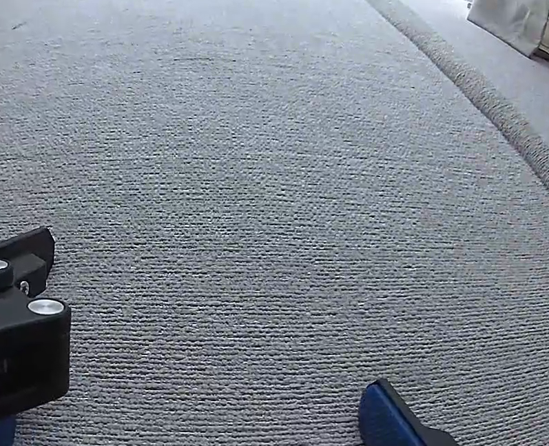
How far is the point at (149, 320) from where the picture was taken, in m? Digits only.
0.12

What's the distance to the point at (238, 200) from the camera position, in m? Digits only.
0.16

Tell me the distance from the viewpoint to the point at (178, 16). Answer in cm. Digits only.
29

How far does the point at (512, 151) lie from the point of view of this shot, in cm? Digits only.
22

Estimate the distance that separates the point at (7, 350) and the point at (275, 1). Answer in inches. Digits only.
14

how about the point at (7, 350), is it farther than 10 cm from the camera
no

